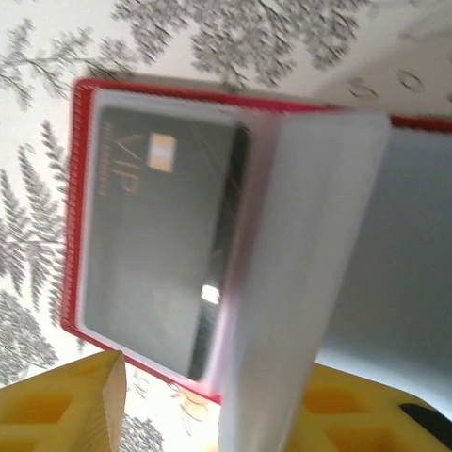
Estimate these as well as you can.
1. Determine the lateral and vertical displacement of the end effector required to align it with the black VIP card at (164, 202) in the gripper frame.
The gripper should go 0.2 inches to the left and 1.1 inches up.
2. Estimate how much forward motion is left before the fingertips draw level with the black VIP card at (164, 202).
1.6 inches from the fingertips.
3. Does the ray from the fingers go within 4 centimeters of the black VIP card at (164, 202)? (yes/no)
Yes
